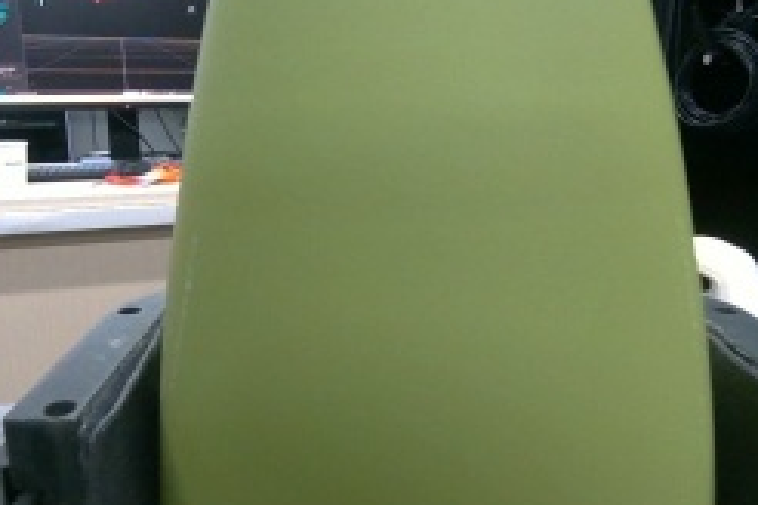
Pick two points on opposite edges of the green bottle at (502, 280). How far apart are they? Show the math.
Actual size ≈ 5.4 cm
Endpoints: (171, 280), (697, 280)
Size in the image = 697 − 171 = 526 px
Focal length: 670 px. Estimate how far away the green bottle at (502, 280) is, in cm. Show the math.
Depth = focal length × actual size ÷ size in the image = 670 × 5.4 ÷ 526 = 6.9 cm
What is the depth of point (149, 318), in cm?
9.3
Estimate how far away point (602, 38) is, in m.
0.067
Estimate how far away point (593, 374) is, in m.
0.064
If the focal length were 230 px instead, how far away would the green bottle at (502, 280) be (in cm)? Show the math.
Depth = focal length × actual size ÷ size in the image = 230 × 5.4 ÷ 526 = 2.4 cm
